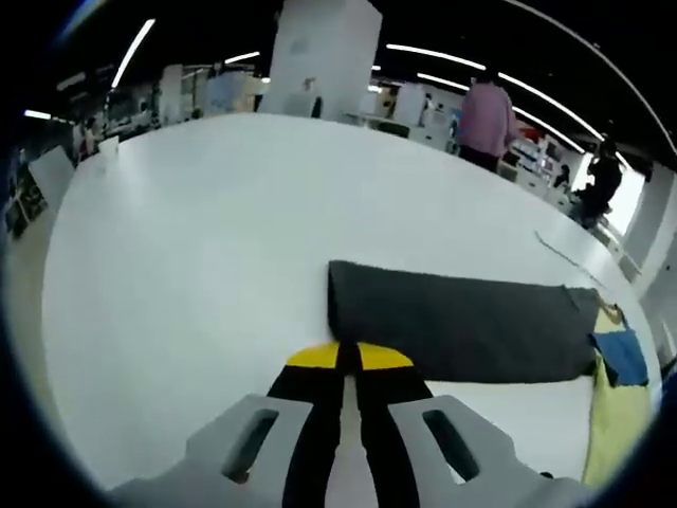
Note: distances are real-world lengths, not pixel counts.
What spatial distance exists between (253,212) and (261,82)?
327.9 centimetres

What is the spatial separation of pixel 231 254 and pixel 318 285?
0.08 metres

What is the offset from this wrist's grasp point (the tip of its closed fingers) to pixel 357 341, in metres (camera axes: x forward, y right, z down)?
(0.002, 0.008, 0.005)

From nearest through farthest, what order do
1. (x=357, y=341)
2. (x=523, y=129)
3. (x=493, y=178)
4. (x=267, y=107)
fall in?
1. (x=357, y=341)
2. (x=493, y=178)
3. (x=267, y=107)
4. (x=523, y=129)

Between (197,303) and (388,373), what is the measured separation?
0.13 meters

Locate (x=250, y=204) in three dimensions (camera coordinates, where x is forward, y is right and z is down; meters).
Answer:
(0.241, -0.114, -0.051)

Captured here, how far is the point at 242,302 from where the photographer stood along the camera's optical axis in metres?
0.14

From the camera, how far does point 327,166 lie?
0.39 metres

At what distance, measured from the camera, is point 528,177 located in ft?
5.43

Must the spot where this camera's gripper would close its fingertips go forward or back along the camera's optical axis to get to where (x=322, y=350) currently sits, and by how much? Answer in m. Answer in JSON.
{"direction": "back", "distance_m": 0.027}

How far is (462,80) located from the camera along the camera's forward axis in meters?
4.20

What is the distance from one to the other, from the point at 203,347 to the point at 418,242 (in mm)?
218

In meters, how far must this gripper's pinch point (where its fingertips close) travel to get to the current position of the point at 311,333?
0.02

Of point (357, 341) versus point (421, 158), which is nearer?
point (357, 341)

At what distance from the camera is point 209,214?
0.706 ft

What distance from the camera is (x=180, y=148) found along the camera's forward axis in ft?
1.44

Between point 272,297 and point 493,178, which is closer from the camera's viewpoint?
point 272,297

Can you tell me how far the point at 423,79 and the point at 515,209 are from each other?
6457 millimetres

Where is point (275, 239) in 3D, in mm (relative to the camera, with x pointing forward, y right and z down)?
(199, -67, -8)

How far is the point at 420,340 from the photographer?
13.5 cm

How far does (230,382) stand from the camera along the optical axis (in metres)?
0.10

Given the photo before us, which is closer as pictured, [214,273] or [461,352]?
[461,352]

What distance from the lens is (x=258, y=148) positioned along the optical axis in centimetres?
44.5

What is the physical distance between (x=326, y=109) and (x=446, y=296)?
2.69 m

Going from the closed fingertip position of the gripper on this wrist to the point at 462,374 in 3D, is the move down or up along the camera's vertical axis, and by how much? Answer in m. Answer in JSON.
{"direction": "down", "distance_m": 0.032}

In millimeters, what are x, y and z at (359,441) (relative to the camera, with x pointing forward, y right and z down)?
(82, 5, 97)

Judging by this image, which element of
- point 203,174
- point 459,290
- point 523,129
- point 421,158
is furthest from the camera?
point 523,129
